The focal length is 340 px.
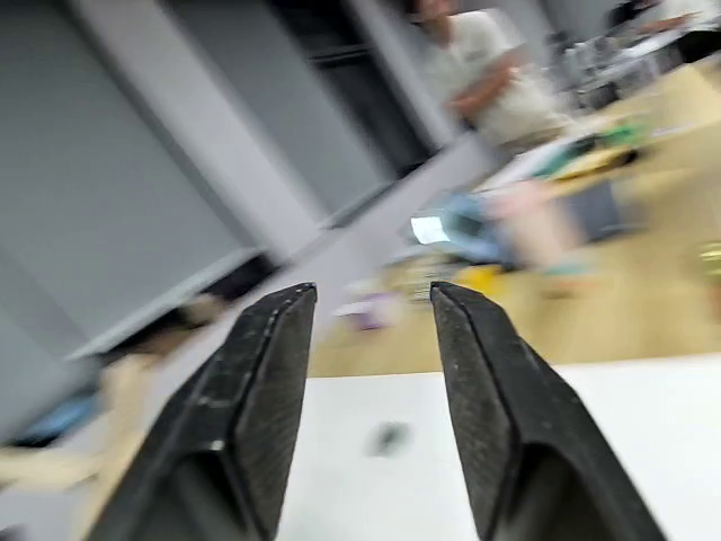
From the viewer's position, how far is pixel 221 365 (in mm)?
63

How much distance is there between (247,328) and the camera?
7.1 cm

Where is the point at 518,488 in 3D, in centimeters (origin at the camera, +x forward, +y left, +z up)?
(5.4, -2.4, -3.3)

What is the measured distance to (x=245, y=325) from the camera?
0.235 ft

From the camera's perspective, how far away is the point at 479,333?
0.226 feet

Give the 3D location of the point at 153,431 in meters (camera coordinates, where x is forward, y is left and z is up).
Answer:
(0.056, 0.035, -0.024)

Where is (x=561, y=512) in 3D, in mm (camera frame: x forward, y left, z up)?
(51, -29, -34)

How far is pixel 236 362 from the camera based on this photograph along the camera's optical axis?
0.207 ft

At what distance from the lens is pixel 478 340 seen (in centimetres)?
6.7

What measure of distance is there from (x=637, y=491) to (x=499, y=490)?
0.76 inches

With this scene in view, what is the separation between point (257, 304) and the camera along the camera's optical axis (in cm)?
7.9

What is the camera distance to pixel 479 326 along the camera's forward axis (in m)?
0.071

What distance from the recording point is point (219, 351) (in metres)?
0.066
